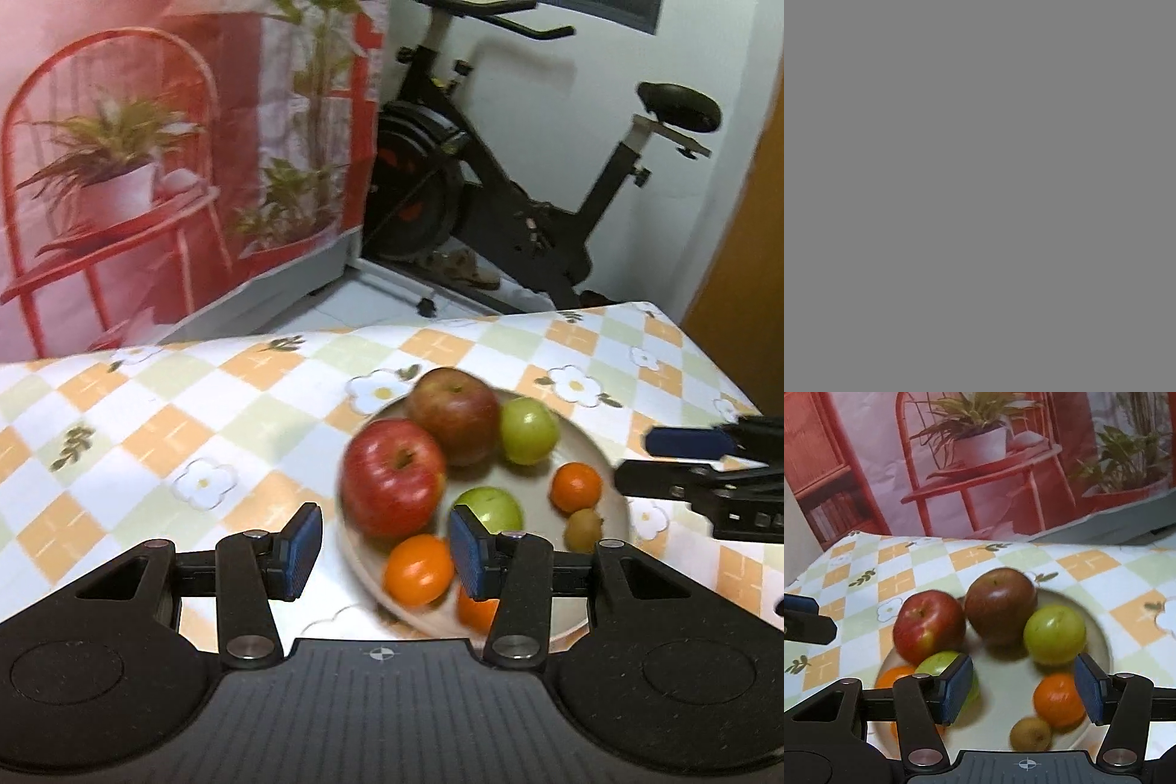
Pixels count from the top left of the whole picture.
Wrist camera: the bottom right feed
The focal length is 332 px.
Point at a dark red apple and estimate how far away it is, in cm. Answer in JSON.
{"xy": [1001, 604], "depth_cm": 25.7}
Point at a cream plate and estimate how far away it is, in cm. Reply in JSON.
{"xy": [1103, 638], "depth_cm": 24.0}
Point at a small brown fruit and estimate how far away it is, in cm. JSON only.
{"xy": [1032, 734], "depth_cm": 19.2}
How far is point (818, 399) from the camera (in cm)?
60.6
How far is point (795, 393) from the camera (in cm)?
57.1
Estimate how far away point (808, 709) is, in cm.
6.8
